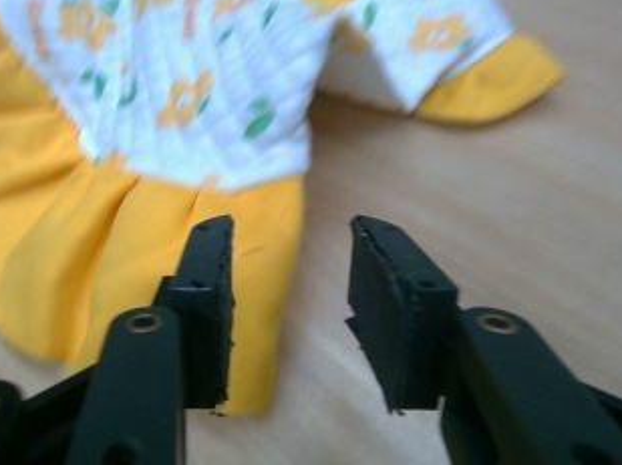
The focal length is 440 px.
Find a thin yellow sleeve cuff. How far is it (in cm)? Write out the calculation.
Position in the image: (518, 73)
Endpoints: (440, 122), (546, 52)
Span in pixels = √((546 - 440)² + (122 - 52)²) = 127 px
Actual span ≈ 5.6 cm
Depth = focal length · actual span / span in pixels = 440 · 5.6 / 127 = 19.4 cm
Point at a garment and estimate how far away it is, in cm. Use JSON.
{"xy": [99, 101], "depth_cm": 20.8}
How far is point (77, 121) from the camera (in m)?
0.212
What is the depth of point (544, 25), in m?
0.232
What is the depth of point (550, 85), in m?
0.194
